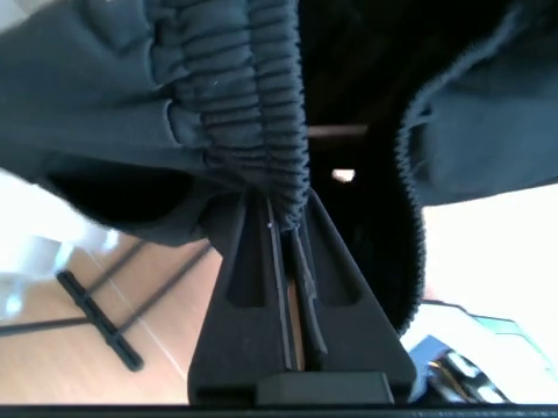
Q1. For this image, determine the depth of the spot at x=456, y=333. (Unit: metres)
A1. 0.881 m.

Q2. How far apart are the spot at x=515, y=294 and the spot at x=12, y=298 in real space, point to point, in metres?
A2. 1.532 m.

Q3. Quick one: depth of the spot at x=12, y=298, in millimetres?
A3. 1152 mm.

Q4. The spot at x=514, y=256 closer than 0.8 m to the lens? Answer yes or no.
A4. No.

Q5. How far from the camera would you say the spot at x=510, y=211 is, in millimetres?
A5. 1184 mm.

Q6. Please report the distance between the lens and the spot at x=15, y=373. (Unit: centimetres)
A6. 109.1 cm.

